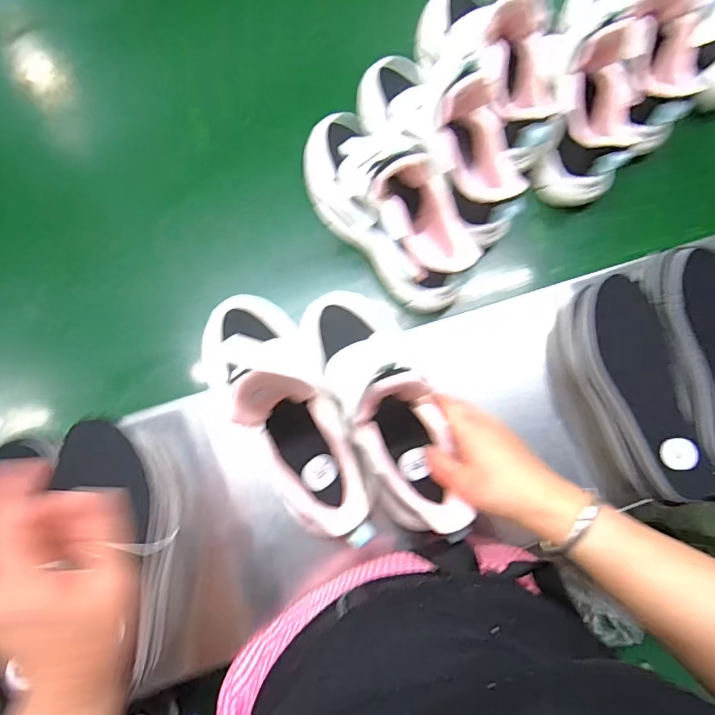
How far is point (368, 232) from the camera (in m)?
0.429
